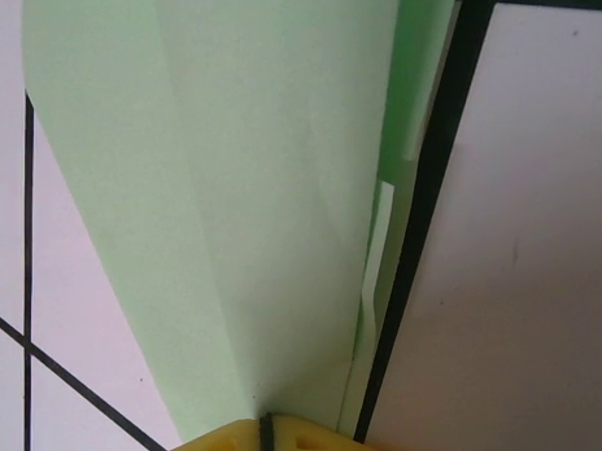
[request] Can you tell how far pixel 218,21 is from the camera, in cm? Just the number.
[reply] 8.6
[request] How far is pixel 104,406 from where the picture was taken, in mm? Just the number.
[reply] 123
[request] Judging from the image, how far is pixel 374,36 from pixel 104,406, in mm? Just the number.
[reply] 106
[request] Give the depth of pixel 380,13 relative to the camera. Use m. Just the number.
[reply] 0.072
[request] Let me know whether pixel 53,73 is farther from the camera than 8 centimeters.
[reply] Yes.
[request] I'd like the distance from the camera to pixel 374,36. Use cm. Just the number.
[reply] 7.3
